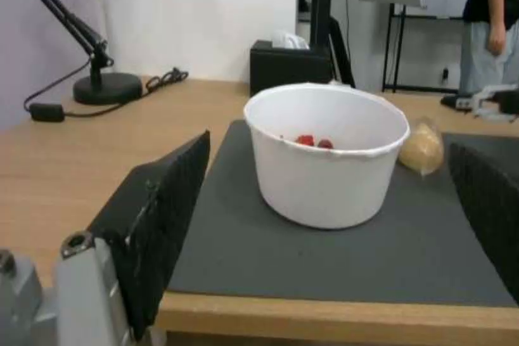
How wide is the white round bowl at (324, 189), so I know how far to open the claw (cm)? 18.5 cm
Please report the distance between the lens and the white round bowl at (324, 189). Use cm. 37.1 cm
